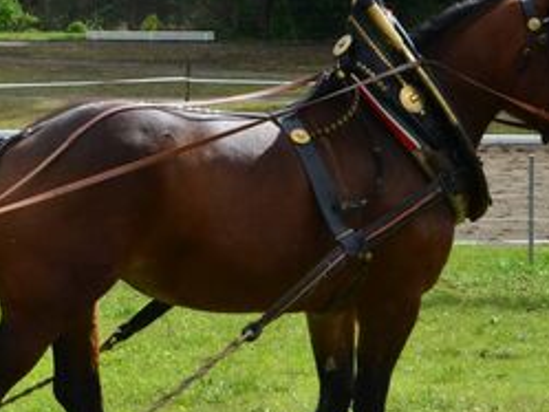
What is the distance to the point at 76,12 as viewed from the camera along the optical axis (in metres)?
70.3

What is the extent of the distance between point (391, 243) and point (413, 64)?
0.94 m

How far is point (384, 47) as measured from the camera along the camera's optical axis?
33.9ft

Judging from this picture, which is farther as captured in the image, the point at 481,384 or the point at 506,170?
the point at 506,170

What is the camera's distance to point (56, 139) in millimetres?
9381

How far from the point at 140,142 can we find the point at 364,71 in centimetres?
142

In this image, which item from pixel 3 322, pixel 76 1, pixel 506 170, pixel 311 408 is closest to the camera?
pixel 3 322

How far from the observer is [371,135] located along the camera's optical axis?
10.1 m

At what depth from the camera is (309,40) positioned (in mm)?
56514

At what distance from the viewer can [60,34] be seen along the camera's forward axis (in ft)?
196

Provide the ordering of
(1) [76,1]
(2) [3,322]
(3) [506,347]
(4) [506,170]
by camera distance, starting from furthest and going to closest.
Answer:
(1) [76,1] > (4) [506,170] > (3) [506,347] > (2) [3,322]

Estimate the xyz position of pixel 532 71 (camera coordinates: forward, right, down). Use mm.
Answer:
(10735, 1359, -708)

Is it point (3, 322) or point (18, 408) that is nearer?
point (3, 322)

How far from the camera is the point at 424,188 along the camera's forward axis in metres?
10.1

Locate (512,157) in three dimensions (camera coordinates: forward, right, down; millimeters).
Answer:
(33671, 3938, -801)

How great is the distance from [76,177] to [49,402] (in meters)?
4.96

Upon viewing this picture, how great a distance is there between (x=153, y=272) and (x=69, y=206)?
69cm

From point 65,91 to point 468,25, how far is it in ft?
109

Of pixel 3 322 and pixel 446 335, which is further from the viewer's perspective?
pixel 446 335

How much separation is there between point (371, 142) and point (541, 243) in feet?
56.3

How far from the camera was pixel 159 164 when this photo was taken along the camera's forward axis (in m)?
9.40

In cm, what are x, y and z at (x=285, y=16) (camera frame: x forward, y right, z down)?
(5764, 31, -538)

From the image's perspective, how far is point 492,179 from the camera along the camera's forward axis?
31.8 meters
